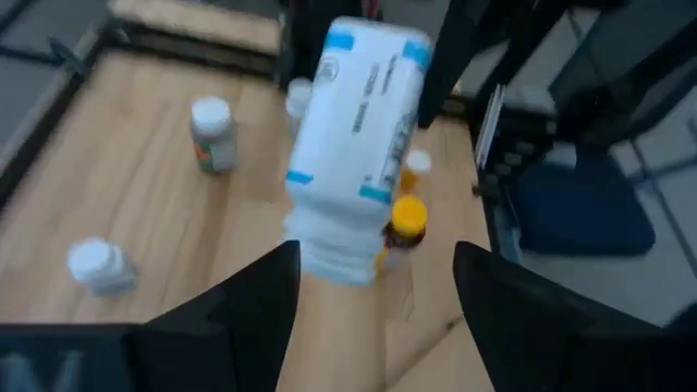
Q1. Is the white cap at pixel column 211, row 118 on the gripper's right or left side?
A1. left

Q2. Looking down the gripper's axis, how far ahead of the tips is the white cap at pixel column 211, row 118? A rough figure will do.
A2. ~39 centimetres

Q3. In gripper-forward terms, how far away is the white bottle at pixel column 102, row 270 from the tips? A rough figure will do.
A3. ~24 centimetres

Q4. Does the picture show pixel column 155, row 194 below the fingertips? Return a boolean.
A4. false

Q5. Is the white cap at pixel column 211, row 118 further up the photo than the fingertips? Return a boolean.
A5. true

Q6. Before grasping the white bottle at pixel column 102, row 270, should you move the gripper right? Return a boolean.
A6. false

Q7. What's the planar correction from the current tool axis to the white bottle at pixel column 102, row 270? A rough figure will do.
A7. 29 centimetres left; 15 centimetres down

